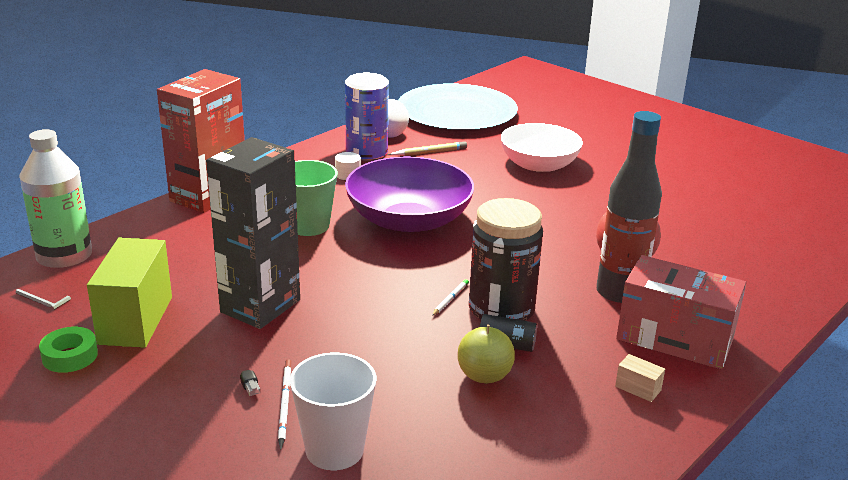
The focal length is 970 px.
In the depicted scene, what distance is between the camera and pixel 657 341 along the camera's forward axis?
108.4cm

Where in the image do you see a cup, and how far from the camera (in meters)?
(314, 196), 1.255 meters

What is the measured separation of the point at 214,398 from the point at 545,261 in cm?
47.2

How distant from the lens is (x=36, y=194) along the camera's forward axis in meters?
1.155

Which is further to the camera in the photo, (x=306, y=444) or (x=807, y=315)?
(x=807, y=315)

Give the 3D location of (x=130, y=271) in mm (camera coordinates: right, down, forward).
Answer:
(-319, 34, 1056)

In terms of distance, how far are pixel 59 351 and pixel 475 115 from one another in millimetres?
857

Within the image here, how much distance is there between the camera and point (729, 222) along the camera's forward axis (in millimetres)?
1360

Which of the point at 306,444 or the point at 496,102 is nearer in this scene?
the point at 306,444

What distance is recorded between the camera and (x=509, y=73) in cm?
185.5

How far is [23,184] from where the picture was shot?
1158 mm

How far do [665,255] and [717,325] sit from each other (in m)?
0.245

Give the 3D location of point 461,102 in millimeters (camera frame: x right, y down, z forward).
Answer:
(66, -242, 1709)

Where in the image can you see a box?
(198, 131)

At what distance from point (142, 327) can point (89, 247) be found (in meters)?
0.227

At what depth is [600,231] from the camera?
123.2 cm

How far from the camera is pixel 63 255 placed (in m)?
1.199

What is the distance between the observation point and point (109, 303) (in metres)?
1.041

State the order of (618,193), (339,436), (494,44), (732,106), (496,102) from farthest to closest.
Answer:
1. (494,44)
2. (732,106)
3. (496,102)
4. (618,193)
5. (339,436)
